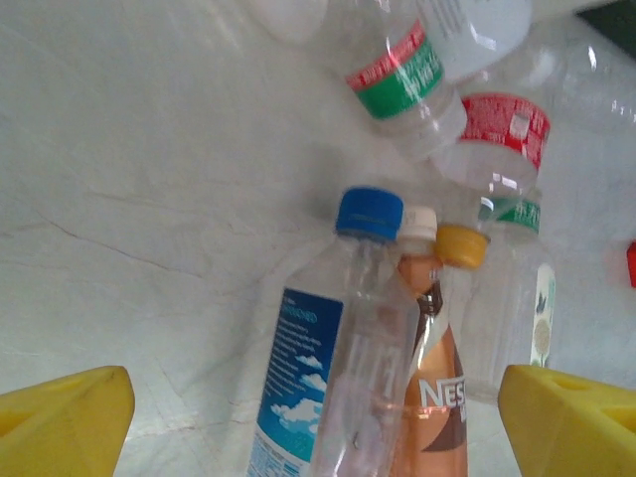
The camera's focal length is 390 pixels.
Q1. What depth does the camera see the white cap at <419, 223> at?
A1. 21.0 centimeters

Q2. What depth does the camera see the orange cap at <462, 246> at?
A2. 21.7 centimeters

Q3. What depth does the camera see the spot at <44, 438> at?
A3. 6.4 centimeters

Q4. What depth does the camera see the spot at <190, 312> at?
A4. 16.8 centimeters

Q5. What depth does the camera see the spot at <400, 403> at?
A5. 17.9 centimeters

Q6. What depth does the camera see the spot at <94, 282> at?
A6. 14.6 centimeters

